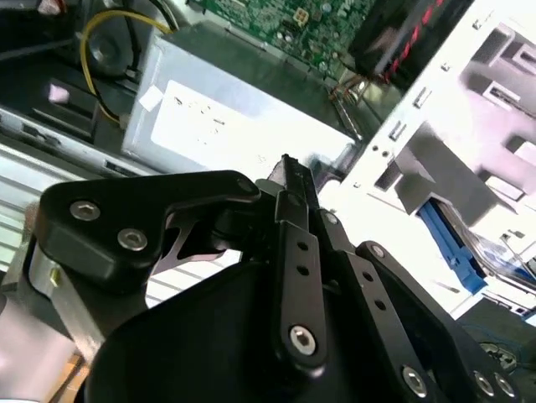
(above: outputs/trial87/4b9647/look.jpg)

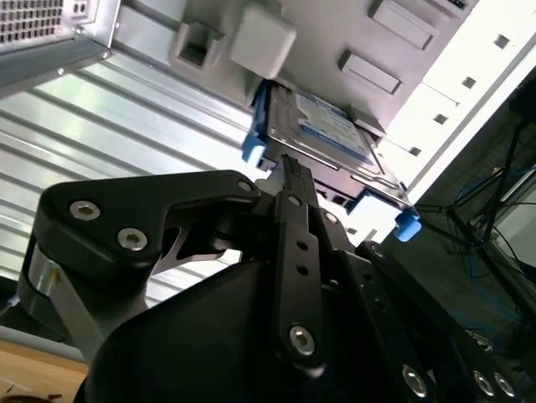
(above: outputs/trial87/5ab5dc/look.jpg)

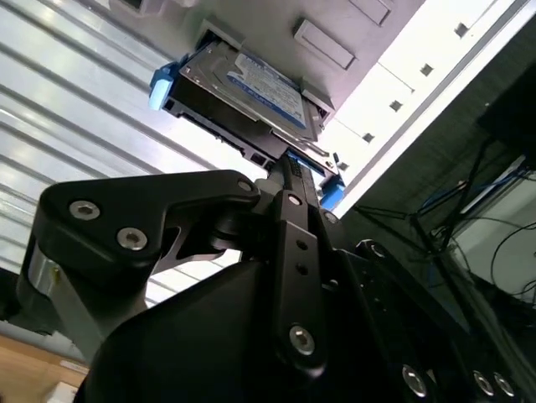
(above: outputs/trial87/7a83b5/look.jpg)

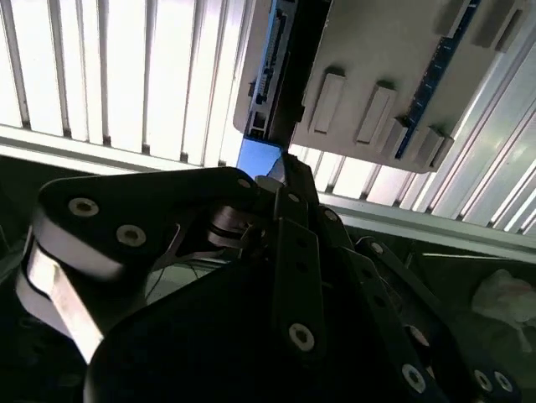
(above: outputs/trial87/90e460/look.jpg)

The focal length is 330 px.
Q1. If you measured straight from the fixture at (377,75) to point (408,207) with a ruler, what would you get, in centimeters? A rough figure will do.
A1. 16 centimeters

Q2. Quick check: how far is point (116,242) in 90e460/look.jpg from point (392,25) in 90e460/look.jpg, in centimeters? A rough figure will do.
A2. 28 centimeters

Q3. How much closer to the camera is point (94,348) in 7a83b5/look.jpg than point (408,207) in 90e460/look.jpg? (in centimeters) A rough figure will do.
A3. 30 centimeters

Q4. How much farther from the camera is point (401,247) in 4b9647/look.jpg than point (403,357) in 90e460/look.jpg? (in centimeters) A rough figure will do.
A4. 38 centimeters

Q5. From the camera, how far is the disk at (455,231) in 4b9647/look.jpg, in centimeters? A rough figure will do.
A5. 32 centimeters

